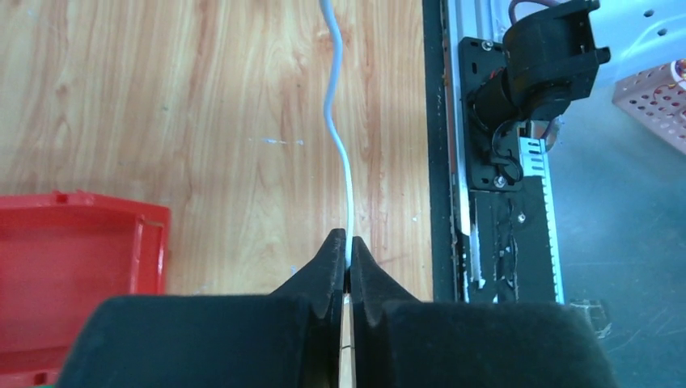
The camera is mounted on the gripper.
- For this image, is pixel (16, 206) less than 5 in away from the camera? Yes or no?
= no
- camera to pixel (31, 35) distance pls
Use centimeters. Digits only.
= 32.1
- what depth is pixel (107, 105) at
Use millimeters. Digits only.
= 326
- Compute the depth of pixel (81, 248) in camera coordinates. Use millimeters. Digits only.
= 296
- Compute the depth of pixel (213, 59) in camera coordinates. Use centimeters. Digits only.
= 36.1
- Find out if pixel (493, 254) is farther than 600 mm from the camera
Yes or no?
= no
